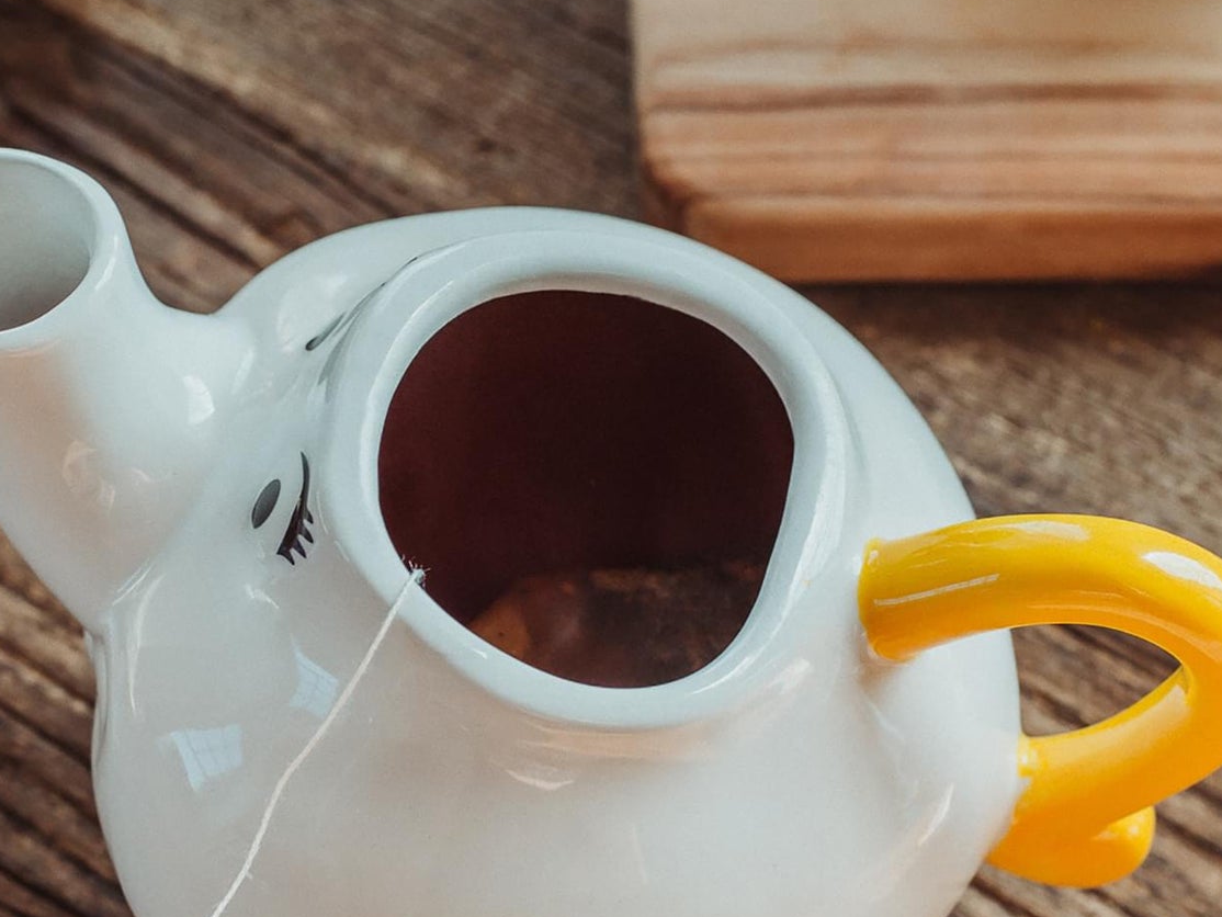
### How far is it from the teapot opening @ (588, 484) over to the teapot spout @ (49, 358)?
A: 0.17 meters B: 0.12 meters C: 0.09 meters
C

### Looking at this photo, is the yellow teapot handle @ (1092, 590) or the teapot opening @ (588, 484) farther from where the picture was taken?
A: the yellow teapot handle B: the teapot opening
B

### Grasp planning: width of the yellow teapot handle @ (1092, 590)?
A: 0.02 meters B: 0.03 meters C: 0.04 meters
C

### width of the teapot opening @ (588, 484)?
A: 0.02 meters B: 0.03 meters C: 0.05 meters D: 0.10 meters
C

